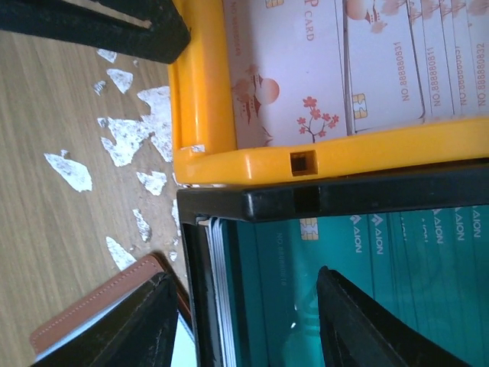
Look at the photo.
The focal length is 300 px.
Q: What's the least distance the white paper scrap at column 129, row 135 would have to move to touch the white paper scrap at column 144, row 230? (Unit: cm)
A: About 2.6 centimeters.
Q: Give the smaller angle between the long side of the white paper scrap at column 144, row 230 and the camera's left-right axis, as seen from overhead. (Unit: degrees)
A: About 71 degrees.
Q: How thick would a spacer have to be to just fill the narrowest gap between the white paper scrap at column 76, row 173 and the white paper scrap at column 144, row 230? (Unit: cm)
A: About 3.0 centimeters.
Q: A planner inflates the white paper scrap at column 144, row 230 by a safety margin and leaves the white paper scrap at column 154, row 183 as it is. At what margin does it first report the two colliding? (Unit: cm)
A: About 1.2 centimeters.
